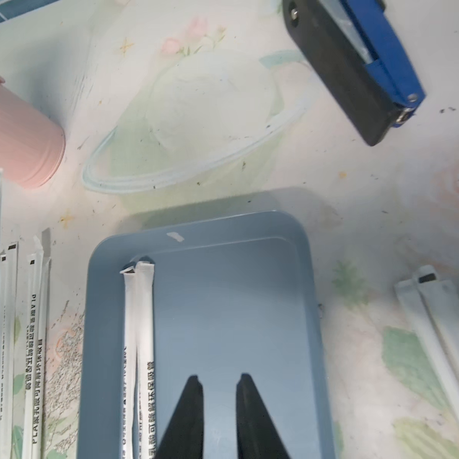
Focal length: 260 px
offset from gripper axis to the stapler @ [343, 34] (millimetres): 102 right, then 131 up
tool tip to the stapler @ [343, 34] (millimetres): 251
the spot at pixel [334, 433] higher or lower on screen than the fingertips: lower
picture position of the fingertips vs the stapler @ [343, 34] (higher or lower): lower
